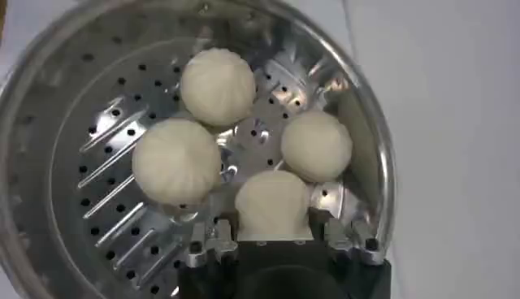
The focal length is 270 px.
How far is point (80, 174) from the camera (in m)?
0.222
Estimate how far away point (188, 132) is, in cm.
22.1
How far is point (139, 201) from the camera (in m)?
0.232
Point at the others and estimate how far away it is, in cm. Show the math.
Position in the image: (175, 160)
Opposite edges: (148, 197), (206, 131)
Size in the image = sqrt((206 - 148)^2 + (197 - 131)^2) = 88 px
True size: about 7.3 cm
Distance from the camera = focal length * true size / size in the image = 270 * 7.3 / 88 = 22.4 cm
